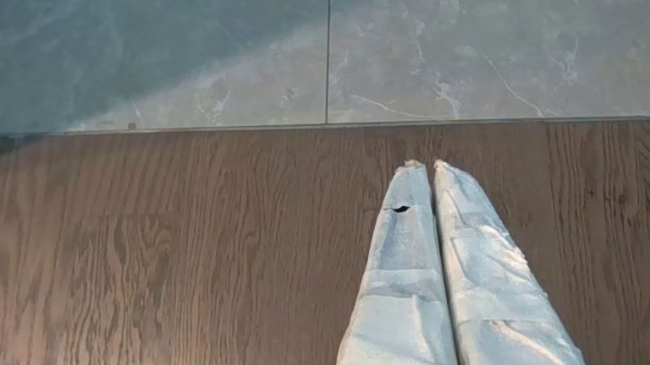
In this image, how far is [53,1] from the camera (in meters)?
0.95

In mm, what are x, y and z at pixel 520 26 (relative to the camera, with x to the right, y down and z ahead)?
(302, -241, 836)

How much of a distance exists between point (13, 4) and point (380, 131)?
0.64 m

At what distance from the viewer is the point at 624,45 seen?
80.3cm

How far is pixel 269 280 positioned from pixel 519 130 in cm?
40.5

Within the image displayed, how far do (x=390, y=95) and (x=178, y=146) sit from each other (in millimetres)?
315

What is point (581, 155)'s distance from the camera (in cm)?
74.1

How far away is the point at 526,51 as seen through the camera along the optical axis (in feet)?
2.68

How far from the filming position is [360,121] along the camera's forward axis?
0.80m

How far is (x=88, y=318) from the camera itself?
728mm

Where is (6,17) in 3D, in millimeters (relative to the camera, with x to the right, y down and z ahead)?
(-505, -262, 943)

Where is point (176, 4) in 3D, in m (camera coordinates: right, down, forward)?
(-0.235, -0.284, 0.923)

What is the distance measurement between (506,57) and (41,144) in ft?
2.27

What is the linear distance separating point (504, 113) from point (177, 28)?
52.4 centimetres

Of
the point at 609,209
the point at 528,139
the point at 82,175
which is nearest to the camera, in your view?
the point at 609,209

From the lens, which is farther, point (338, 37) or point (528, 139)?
point (338, 37)

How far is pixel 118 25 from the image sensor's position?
0.92 m

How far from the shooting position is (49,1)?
0.95m

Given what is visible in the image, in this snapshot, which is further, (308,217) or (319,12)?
(319,12)

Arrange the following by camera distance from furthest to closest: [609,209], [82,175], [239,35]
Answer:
1. [239,35]
2. [82,175]
3. [609,209]

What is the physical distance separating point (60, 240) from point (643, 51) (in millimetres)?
880

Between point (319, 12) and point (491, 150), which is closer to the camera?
point (491, 150)

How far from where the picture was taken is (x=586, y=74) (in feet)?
2.59
